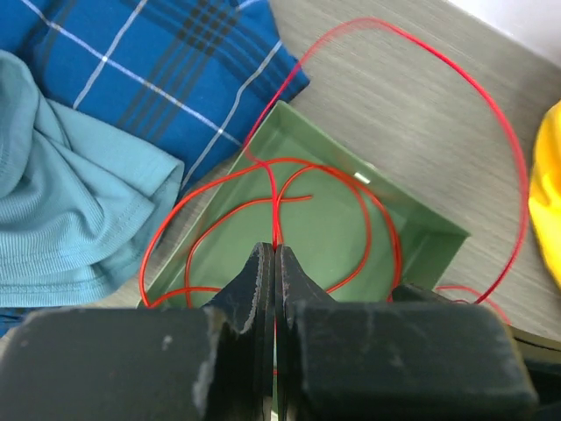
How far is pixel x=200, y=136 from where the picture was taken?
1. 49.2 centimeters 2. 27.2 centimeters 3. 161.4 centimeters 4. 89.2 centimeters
2
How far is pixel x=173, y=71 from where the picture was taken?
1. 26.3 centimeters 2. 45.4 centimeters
1
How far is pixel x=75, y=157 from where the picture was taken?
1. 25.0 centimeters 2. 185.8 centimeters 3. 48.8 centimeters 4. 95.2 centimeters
1
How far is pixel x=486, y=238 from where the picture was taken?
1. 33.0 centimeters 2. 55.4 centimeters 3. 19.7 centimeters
1
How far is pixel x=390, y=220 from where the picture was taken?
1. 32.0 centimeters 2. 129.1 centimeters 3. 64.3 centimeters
1
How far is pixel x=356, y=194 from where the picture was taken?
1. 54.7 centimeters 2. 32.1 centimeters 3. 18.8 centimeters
2
